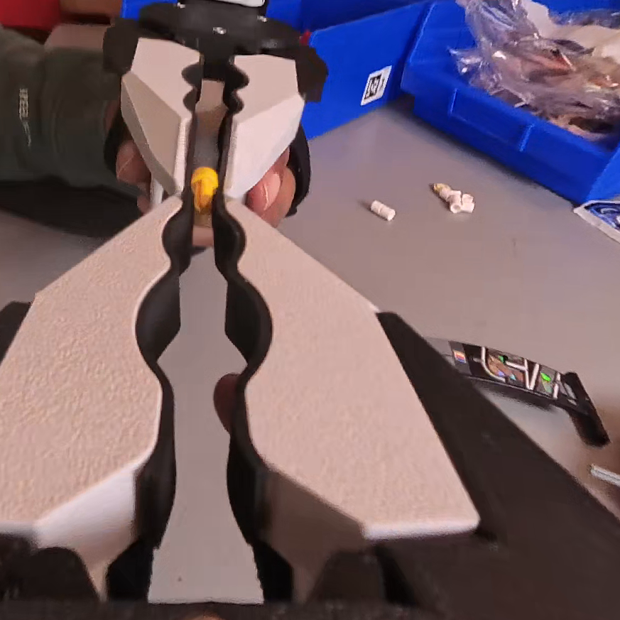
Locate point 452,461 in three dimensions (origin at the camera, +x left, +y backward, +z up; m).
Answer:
(-0.016, -0.077, -0.018)

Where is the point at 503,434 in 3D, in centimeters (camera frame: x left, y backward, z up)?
(-2.3, -8.2, -1.5)

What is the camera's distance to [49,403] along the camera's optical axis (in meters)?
0.074

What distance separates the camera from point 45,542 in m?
0.061

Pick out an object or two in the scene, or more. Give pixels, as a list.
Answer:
- yellow pin (204,182)

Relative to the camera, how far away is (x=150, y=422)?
0.244 ft

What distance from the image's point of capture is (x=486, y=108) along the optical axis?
48.6 cm

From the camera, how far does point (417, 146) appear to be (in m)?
0.525

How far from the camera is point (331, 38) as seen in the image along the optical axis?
0.422 m

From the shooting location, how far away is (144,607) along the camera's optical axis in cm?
5.4

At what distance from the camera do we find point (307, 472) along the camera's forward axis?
72 millimetres
